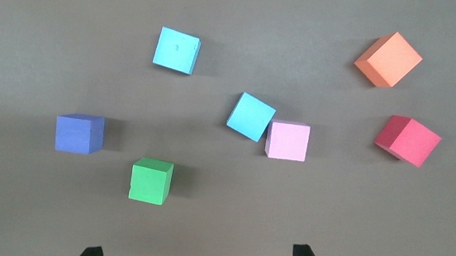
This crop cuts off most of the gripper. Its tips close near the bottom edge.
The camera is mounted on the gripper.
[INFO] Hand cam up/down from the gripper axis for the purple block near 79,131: Up
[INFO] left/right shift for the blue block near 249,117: Right: 0.063 metres
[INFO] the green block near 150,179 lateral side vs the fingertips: Left
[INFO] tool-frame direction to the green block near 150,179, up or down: Down
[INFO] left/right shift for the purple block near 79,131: Left: 0.221 metres
